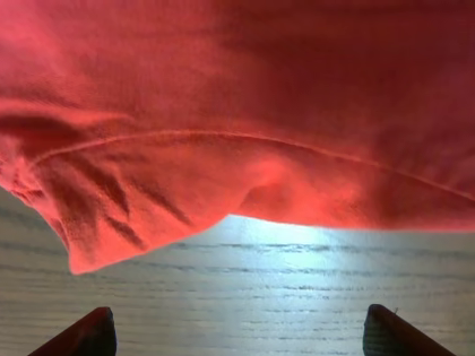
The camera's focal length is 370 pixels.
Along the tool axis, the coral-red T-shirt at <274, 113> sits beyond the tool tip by 3.5 cm.
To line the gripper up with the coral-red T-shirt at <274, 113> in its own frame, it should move 1.0 cm right and 5.0 cm up.
